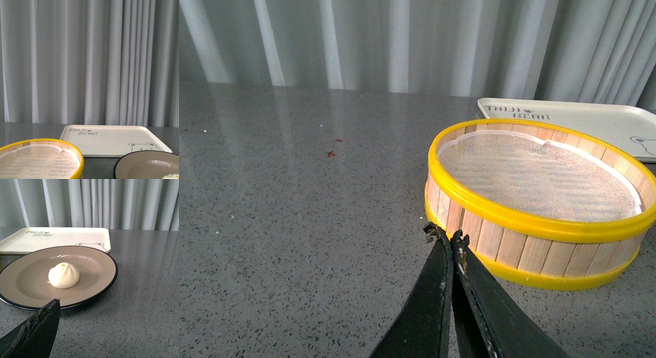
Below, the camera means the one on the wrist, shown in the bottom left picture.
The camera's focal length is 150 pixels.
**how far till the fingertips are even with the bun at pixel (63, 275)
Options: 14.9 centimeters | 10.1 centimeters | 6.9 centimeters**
14.9 centimeters

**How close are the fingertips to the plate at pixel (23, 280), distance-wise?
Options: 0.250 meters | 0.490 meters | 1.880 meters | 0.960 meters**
0.250 meters

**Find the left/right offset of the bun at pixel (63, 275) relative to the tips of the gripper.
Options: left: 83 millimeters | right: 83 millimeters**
left: 83 millimeters

